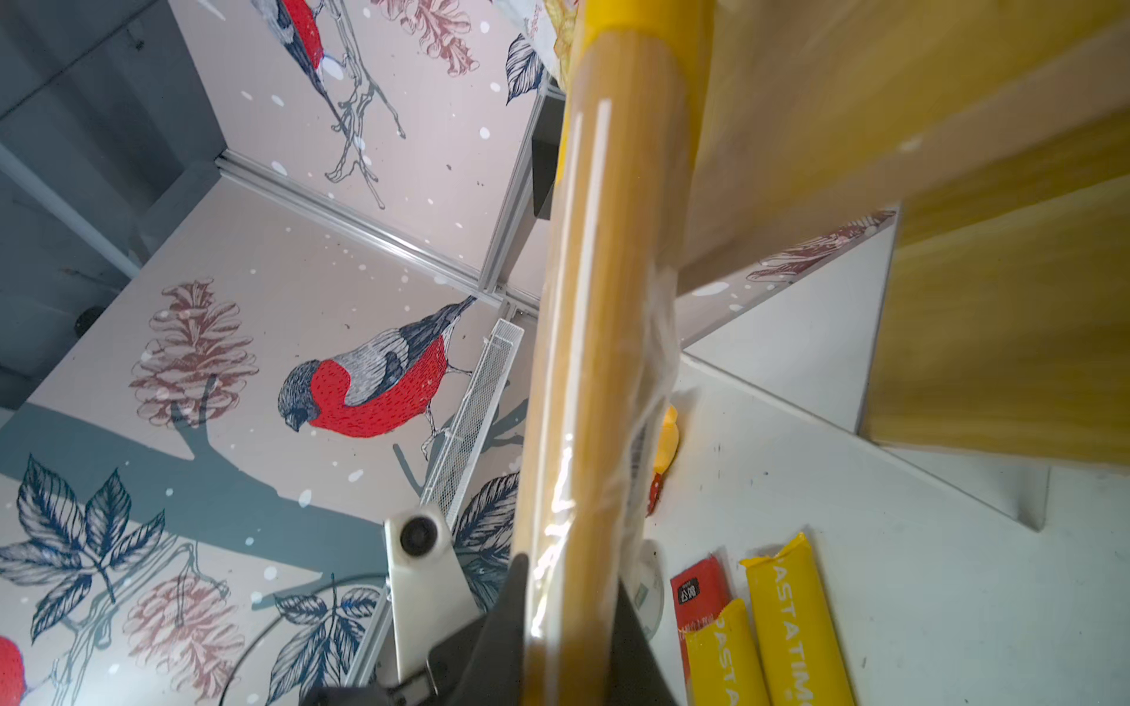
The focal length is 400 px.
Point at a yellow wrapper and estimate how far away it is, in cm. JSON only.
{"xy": [806, 675], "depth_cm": 33.8}
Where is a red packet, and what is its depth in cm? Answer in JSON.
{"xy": [700, 589], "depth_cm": 48.4}
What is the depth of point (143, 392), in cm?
61.3
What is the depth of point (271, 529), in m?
0.616
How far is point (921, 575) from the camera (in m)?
0.313
